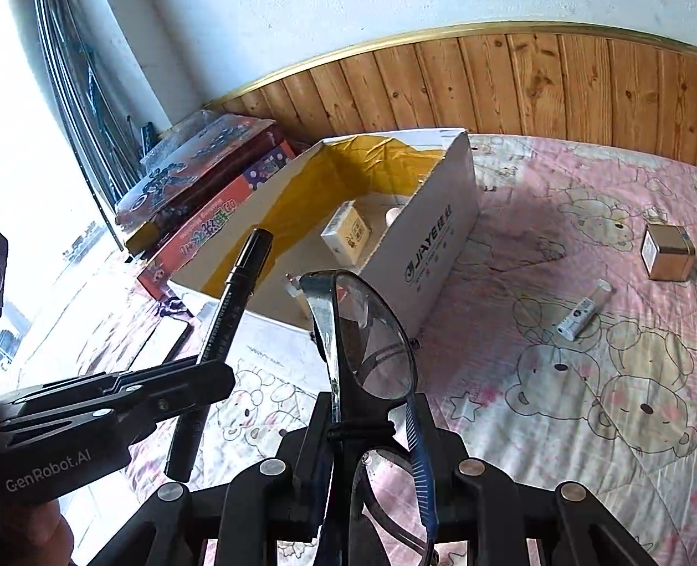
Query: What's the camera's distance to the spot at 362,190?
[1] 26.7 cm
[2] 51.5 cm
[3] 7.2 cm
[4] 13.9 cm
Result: [2]
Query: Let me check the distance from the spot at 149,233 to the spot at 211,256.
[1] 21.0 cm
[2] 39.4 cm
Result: [2]
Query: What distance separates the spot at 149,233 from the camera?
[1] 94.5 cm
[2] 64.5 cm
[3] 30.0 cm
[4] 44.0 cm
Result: [2]
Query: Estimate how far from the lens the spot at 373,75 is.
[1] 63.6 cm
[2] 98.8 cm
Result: [1]
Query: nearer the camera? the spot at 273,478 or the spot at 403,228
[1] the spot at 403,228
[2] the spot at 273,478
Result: [2]
